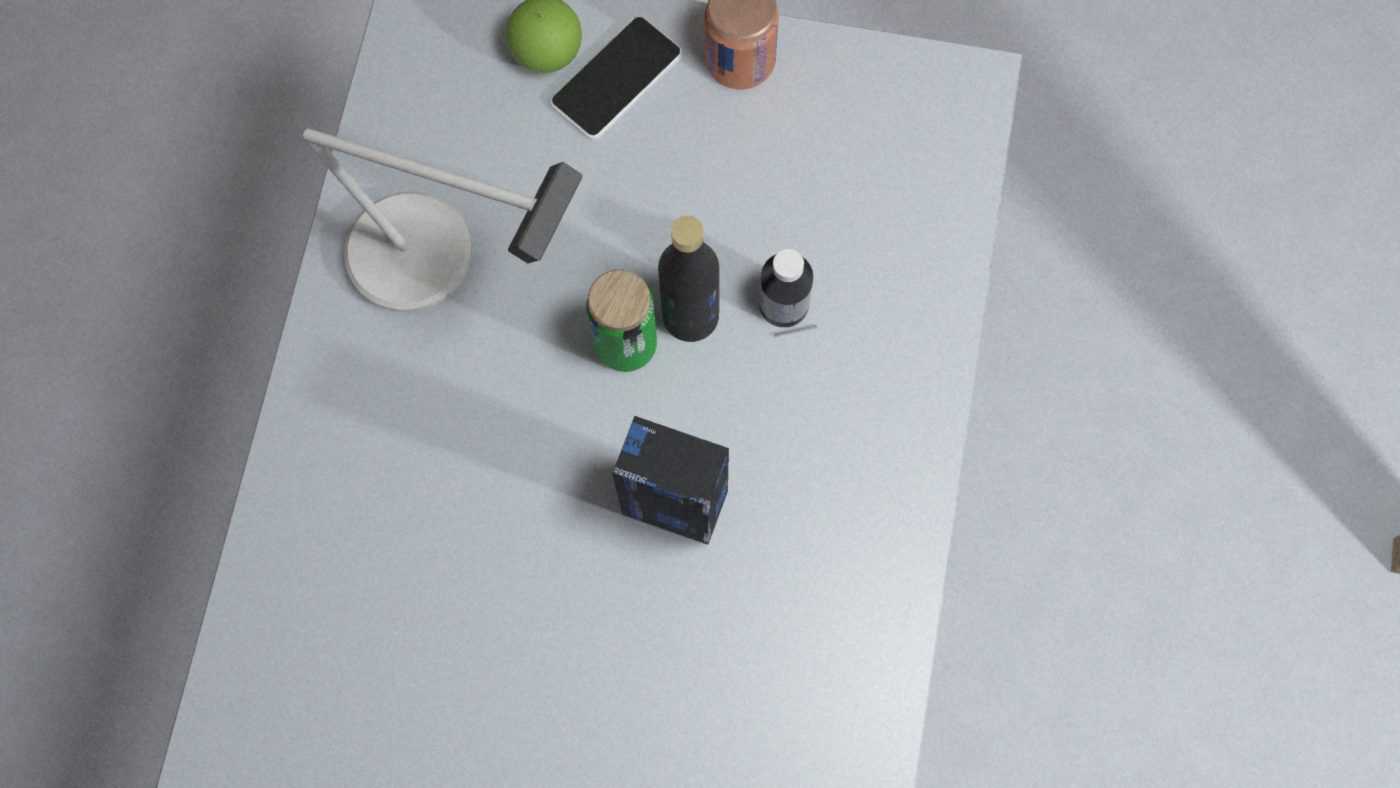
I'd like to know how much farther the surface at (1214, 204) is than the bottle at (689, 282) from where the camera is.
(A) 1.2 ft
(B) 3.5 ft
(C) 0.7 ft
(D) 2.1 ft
(B)

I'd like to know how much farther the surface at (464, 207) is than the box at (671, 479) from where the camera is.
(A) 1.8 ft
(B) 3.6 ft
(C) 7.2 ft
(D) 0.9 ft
(D)

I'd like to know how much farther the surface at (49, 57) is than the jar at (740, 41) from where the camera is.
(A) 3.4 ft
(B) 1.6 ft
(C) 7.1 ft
(A)

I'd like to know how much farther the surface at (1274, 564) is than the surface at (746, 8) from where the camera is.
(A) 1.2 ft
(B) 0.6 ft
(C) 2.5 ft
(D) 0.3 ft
(C)

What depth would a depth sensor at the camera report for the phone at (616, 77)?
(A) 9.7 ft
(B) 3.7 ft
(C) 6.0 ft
(C)

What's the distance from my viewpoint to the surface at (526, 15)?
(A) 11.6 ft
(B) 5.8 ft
(B)

